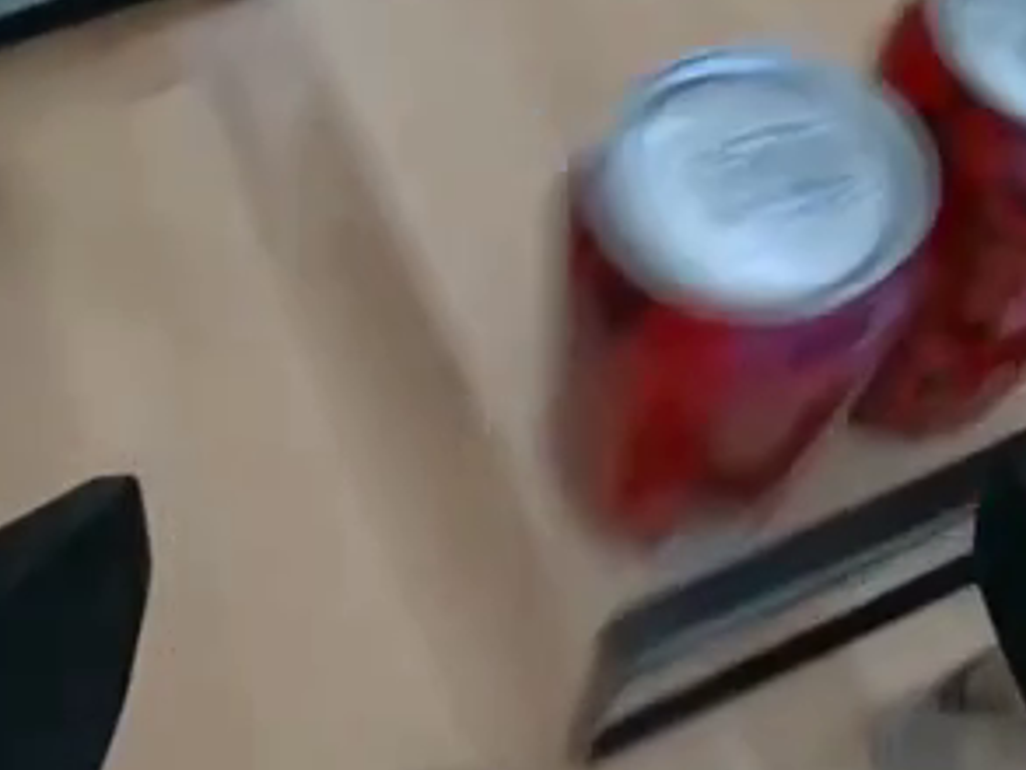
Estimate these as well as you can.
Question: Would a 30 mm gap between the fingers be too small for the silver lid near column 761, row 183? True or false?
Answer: true

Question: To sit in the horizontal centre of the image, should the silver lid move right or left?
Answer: left

